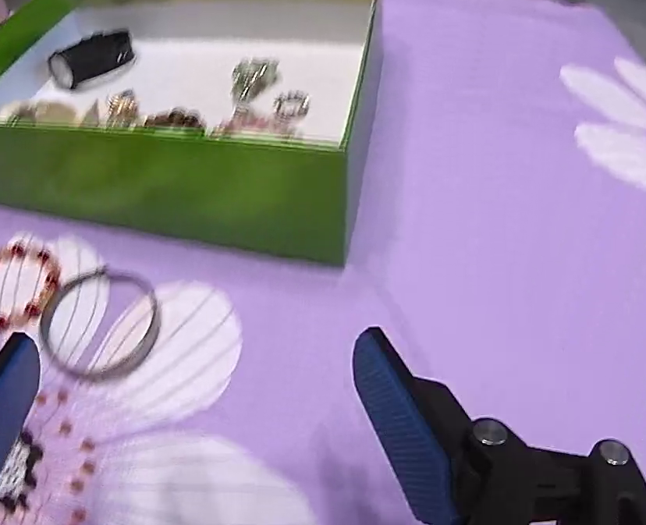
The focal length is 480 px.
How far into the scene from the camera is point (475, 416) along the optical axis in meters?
0.187

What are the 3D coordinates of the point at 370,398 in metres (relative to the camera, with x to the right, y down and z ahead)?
(0.013, 0.033, 0.114)

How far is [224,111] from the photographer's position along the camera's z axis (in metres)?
0.299

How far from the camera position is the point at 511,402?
7.45 inches

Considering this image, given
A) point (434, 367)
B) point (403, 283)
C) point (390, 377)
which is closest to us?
point (390, 377)

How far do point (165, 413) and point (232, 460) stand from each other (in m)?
0.035

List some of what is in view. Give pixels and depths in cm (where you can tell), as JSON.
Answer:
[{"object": "green box", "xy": [144, 179], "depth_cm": 20.1}, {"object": "silver bangle", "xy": [100, 322]}, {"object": "black watch", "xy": [94, 61], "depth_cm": 31.3}, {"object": "red bead bracelet", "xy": [11, 286]}]

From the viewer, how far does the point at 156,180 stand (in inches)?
7.89

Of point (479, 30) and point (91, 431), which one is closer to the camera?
point (91, 431)

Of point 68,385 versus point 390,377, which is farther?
point 68,385

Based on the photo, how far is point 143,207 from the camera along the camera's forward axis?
0.721ft

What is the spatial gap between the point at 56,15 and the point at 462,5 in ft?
1.225

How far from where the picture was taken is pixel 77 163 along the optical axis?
201 millimetres

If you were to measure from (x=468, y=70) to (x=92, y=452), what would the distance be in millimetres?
338

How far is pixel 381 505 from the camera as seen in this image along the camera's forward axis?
0.167m

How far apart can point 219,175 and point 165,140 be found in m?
0.026

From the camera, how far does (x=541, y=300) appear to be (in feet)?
0.711

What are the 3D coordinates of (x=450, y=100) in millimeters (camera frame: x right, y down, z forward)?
(91, -105, 306)
